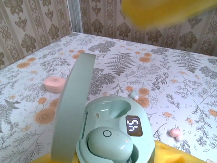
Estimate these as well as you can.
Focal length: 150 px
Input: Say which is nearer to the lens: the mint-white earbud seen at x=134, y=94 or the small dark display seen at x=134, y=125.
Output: The small dark display.
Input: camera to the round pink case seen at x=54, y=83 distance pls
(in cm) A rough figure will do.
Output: About 38 cm.
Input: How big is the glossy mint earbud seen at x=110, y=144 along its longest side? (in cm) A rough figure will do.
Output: About 2 cm.
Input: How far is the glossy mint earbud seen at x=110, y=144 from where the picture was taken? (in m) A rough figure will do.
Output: About 0.07 m.
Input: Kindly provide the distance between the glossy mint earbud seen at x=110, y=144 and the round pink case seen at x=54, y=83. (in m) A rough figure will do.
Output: About 0.35 m.
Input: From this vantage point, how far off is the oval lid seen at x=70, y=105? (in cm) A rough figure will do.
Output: About 5 cm.
